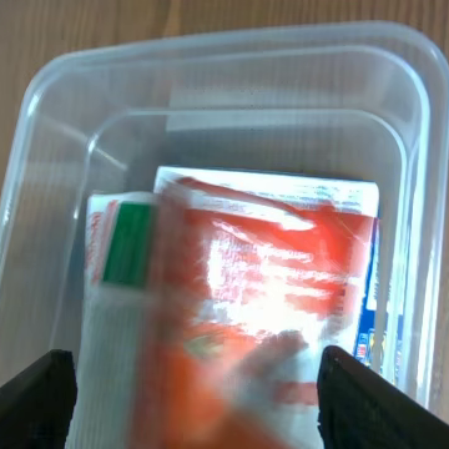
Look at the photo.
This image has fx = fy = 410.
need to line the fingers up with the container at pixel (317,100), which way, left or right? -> right
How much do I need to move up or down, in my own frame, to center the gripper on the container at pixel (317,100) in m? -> 0.039 m up
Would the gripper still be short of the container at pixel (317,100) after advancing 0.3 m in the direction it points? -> no
